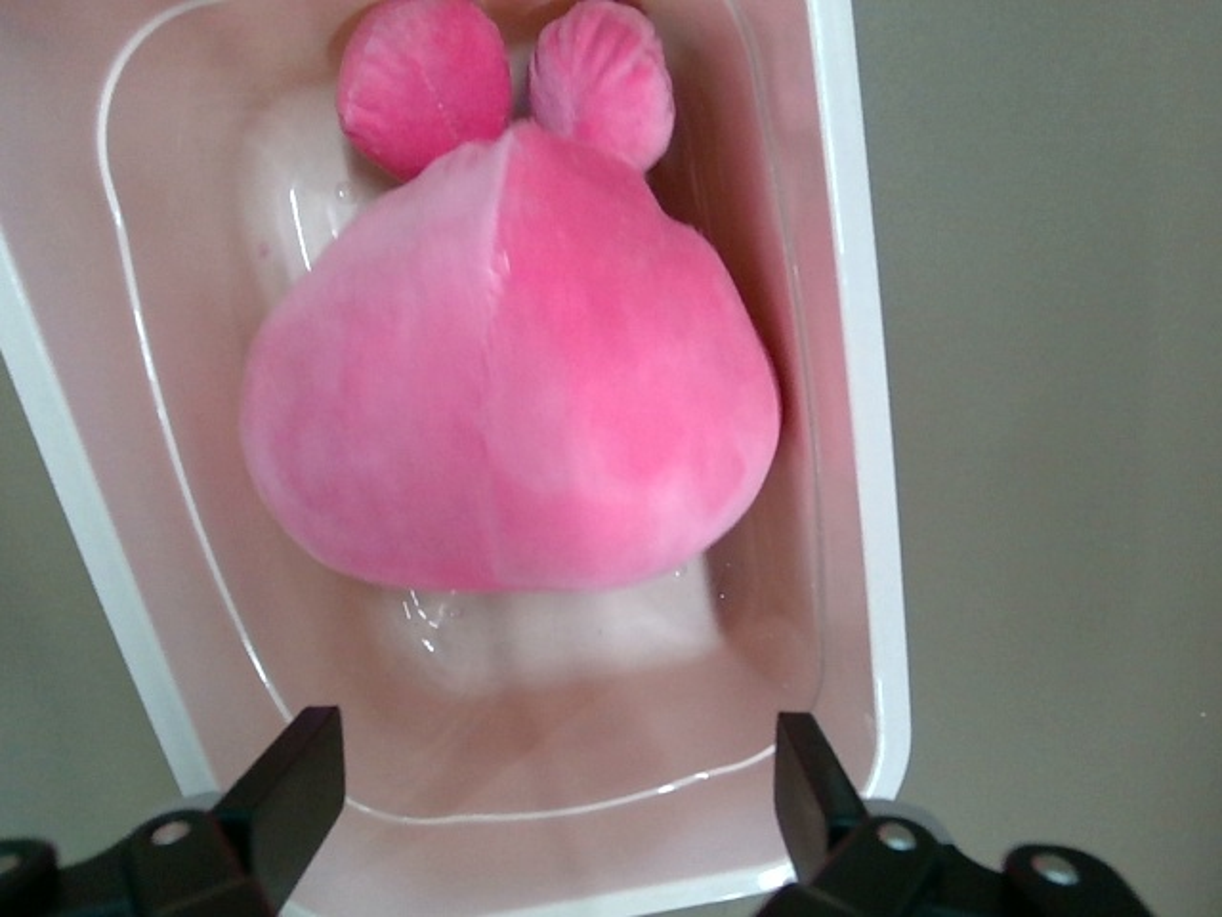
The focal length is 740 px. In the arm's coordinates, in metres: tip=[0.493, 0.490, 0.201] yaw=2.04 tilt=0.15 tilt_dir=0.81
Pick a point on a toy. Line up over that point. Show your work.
Toy: pixel (506, 383)
Spot straight below the gripper: (567, 594)
Error right in the image ≈ -0.015 m
Error up in the image ≈ 0.068 m
Image right, in the arm's axes = (cos(yaw), sin(yaw)) = (cos(2.04), sin(2.04)) = (-0.452, 0.892)
Image up, in the arm's axes = (-sin(yaw), cos(yaw)) = (-0.892, -0.452)
Move = error right × image right + error up × image up = -0.015 × (-0.452, 0.892) + 0.068 × (-0.892, -0.452) = (-0.054, -0.044) m
New position = tip + move = (0.493, 0.490) + (-0.054, -0.044) = (0.439, 0.446) m
Distance to move = √((-0.054)² + (-0.044)²) = 0.070 m
Lined up to begin with (within 0.02 m)? 0.070 ≥ 0.02, so no
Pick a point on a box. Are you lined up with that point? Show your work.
Box: pixel (863, 383)
Spot straight below the gripper: (567, 594)
Error right in the image ≈ 0.088 m
Error up in the image ≈ 0.067 m
Image right, in the arm's axes = (cos(yaw), sin(yaw)) = (cos(2.04), sin(2.04)) = (-0.452, 0.892)
Image up, in the arm's axes = (-sin(yaw), cos(yaw)) = (-0.892, -0.452)
Move = error right × image right + error up × image up = 0.088 × (-0.452, 0.892) + 0.067 × (-0.892, -0.452) = (-0.100, 0.048) m
New position = tip + move = (0.493, 0.490) + (-0.100, 0.048) = (0.393, 0.538) m
Distance to move = √((-0.100)² + 0.048²) = 0.111 m
Lined up (within 0.02 m)? 0.111 ≥ 0.02, so no
